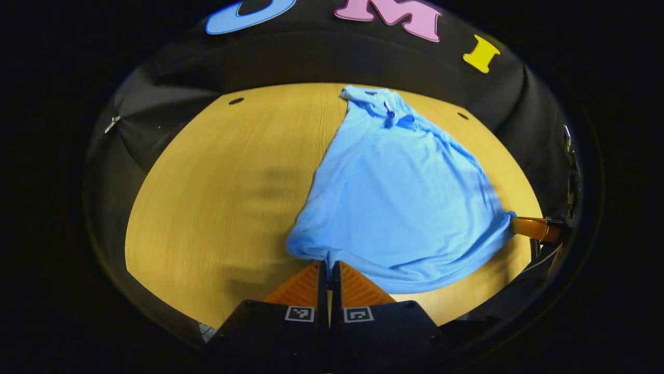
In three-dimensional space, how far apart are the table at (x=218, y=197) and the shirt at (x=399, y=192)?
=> ~25.6cm
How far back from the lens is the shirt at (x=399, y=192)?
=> ~20.8cm
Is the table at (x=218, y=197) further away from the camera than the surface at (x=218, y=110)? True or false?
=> false
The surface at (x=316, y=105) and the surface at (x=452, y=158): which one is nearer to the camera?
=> the surface at (x=452, y=158)
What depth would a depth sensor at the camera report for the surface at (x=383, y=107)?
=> ~34.1cm
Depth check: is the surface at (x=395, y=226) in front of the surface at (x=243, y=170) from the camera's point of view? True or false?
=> true
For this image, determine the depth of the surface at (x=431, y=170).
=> ~23.4cm
